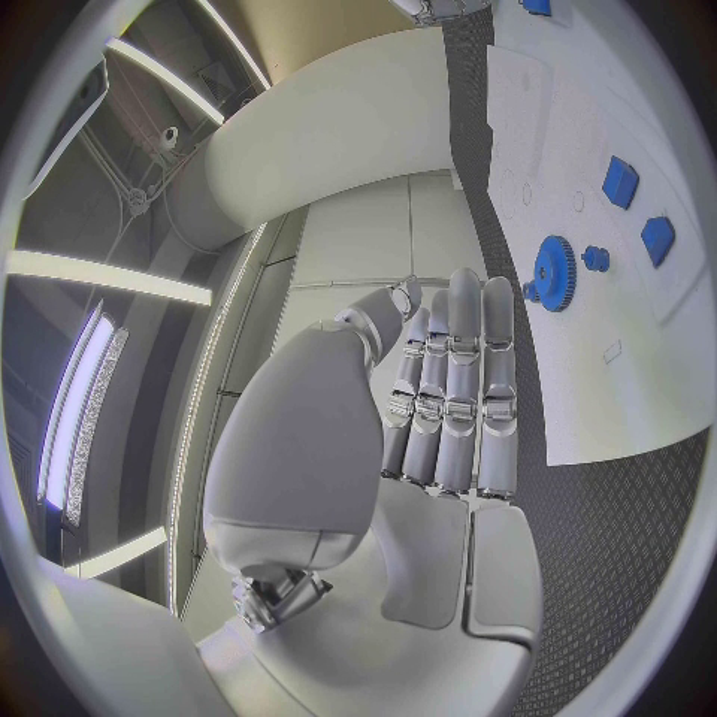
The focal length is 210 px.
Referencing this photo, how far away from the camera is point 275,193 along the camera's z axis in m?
1.209

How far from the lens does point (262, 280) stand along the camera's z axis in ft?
6.017

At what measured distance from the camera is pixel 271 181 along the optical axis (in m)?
1.112

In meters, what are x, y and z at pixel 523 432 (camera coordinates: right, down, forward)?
(0.227, 0.081, 0.226)

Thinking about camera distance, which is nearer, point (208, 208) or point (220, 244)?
point (208, 208)

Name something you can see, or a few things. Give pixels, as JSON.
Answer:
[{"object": "gear", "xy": [554, 272]}]

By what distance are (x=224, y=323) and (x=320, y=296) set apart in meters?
1.000

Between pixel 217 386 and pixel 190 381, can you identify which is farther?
pixel 217 386

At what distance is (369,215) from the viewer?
131.9 centimetres

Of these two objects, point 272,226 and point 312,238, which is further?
point 272,226

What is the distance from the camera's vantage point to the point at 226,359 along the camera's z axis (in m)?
1.525

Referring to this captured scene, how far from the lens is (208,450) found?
1248 mm

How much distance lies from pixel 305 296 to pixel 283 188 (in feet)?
2.241

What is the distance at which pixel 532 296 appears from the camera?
17.2cm

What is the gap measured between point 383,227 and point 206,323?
137.2 centimetres

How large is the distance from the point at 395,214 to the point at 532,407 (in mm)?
1367

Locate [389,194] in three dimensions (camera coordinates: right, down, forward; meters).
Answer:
(0.205, -1.009, 1.345)

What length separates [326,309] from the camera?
46.03 inches
